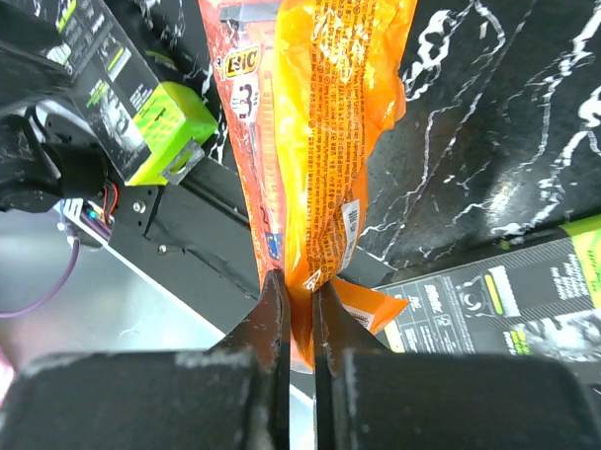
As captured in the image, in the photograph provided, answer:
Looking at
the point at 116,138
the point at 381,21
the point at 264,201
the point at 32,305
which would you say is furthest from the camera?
the point at 32,305

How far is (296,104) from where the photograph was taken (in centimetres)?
10.6

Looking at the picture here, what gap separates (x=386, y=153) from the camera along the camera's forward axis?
1.089ft

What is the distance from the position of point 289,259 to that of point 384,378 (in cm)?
8.5

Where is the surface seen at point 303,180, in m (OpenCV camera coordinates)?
(0.001, -0.012, 0.107)

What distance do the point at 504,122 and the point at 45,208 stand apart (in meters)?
0.436

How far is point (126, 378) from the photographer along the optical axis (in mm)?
32

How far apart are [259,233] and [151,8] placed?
0.392 metres

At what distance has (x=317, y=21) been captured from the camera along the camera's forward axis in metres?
0.104

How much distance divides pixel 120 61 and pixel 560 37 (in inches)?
14.66

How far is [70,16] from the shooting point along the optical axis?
0.392 meters

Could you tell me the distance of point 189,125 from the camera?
362 mm

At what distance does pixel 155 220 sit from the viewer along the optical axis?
44.5 centimetres

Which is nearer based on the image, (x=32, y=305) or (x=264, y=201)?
(x=264, y=201)

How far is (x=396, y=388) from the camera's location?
0.031 meters

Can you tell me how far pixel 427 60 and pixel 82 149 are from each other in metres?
0.367

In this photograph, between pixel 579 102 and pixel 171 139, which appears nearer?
pixel 579 102

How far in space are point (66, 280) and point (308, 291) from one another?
51.8 centimetres

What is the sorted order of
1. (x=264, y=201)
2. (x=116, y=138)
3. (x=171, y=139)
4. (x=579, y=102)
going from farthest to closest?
(x=116, y=138), (x=171, y=139), (x=579, y=102), (x=264, y=201)

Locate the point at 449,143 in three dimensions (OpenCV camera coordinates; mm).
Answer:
(120, -66, 310)

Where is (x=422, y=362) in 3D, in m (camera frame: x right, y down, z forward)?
(0.010, 0.012, 0.033)

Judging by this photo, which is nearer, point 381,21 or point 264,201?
point 381,21

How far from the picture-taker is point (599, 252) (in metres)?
0.232
